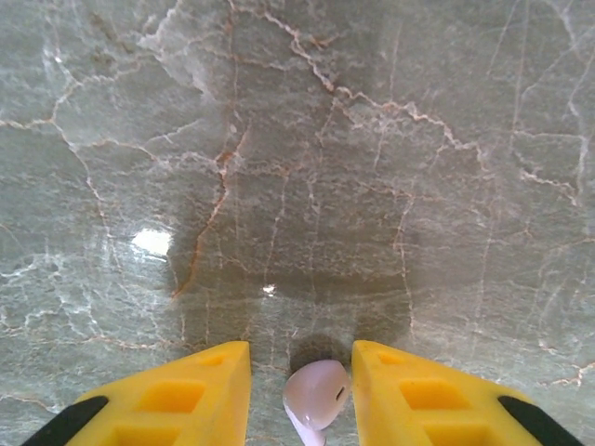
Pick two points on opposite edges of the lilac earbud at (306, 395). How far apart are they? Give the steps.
Real size: about 1.5 cm
Edges: (285, 385), (339, 412)
Size in the image = sqrt((339 - 285)^2 + (412 - 385)^2) = 60 px
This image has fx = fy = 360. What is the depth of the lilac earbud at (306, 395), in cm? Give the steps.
Depth = focal length * real size / size in the image = 360 * 1.5 / 60 = 9.0 cm
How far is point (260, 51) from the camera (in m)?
0.063
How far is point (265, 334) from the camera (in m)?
0.090
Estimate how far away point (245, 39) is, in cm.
6.2
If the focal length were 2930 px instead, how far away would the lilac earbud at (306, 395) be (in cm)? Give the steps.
Depth = focal length * real size / size in the image = 2930 * 1.5 / 60 = 73.2 cm
